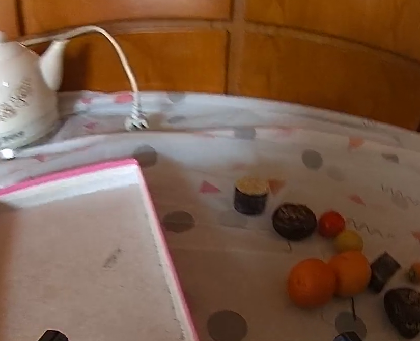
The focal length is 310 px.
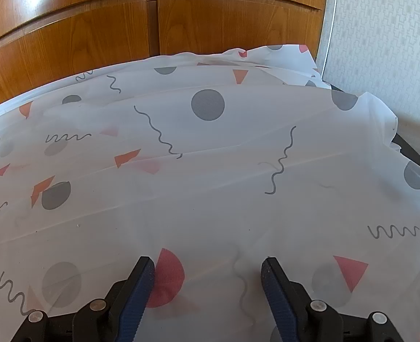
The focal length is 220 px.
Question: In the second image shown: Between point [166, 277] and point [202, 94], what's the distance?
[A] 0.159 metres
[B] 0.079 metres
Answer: A

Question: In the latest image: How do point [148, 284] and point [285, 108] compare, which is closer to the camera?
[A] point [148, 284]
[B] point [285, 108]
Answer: A

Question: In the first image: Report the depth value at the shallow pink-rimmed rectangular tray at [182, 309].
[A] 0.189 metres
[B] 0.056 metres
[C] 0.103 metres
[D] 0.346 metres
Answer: A

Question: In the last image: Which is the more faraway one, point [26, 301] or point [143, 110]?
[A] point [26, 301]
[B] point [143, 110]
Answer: B

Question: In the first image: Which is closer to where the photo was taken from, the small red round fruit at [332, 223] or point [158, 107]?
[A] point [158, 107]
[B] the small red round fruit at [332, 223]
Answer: B

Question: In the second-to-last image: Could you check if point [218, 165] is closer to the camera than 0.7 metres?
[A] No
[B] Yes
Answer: B

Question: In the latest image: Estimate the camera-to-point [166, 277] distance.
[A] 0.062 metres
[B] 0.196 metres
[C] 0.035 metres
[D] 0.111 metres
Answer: D

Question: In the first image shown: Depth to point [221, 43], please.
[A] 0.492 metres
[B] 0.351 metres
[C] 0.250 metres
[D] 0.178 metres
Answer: A

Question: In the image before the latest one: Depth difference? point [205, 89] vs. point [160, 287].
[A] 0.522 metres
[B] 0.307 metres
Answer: B

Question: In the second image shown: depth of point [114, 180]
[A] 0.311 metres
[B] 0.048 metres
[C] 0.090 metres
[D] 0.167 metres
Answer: D

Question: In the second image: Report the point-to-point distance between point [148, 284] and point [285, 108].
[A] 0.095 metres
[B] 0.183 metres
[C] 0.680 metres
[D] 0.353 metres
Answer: B

